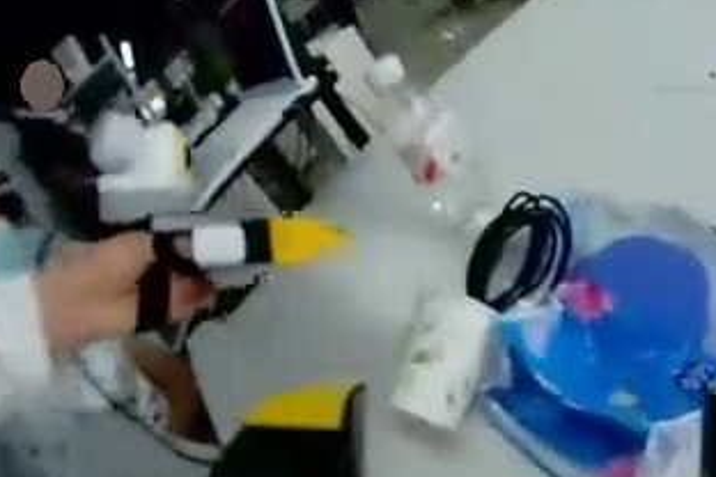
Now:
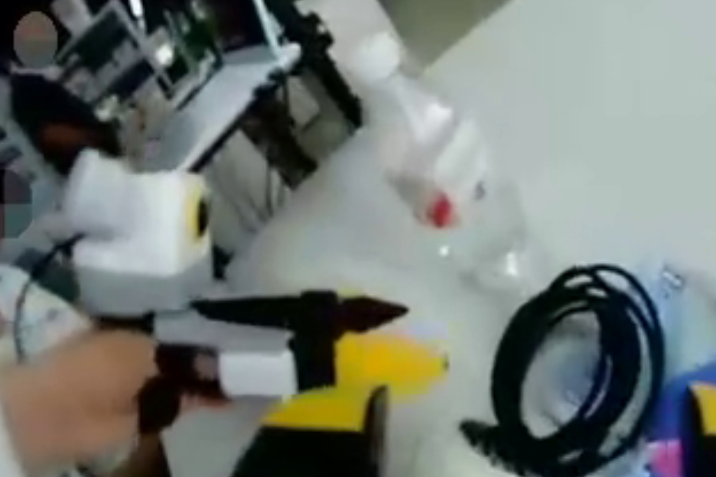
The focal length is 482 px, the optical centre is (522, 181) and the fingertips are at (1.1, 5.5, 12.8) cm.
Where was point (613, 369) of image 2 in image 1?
[538, 248]
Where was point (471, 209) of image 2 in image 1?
[453, 169]
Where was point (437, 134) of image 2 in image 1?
[431, 113]
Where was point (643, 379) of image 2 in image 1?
[557, 256]
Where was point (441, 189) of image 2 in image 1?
[432, 153]
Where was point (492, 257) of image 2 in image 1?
[467, 213]
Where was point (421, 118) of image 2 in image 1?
[420, 104]
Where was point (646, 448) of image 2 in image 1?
[560, 288]
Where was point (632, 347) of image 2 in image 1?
[551, 238]
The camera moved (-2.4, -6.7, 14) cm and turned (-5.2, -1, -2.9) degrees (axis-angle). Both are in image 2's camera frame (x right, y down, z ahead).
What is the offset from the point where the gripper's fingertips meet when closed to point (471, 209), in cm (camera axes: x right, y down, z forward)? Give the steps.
Match in image 1: (453, 169)
Lens distortion: small
With the camera's turn undone = (453, 169) rotated by (5.2, 1, 2.9) degrees = (463, 122)
Shift in y = 122 - 209 = -87 px
Pixels from centre = 122 - 181 = -59 px
Depth = (focal length * move down - pixels from centre * move ahead) / shift = (482 * (-6.7) - (-59) * 14) / (-87) = (-3229.4 - (-826)) / (-87) = -2403.4 / (-87) = 27.6 cm
Right of the camera = (x - centre x) * depth / focal length = (471 - 522) * 27.6 / 482 = -2.9 cm
Down from the camera = (y - centre y) * depth / focal length = (209 - 181) * 27.6 / 482 = 1.6 cm
From the fingertips = (right, down, depth) - fingertips = (-2.9, 1.6, 27.6) - (1.1, 5.5, 12.8) = (-4.0, -3.9, 14.8) cm
If I closed now, would that point be between the fingertips? no
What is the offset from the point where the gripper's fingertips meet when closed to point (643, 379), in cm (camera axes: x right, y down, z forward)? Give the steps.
Match in image 1: (557, 256)
Lens distortion: too large to triangulate
Estimated depth ≈ 19.6 cm
Right of the camera ≈ 5.4 cm
Down from the camera ≈ 8.8 cm
From the fingertips = (right, down, depth) - fingertips = (5.4, 8.8, 19.6) - (1.1, 5.5, 12.8) = (4.3, 3.3, 6.8) cm
If I closed now, would that point be between the fingertips? no
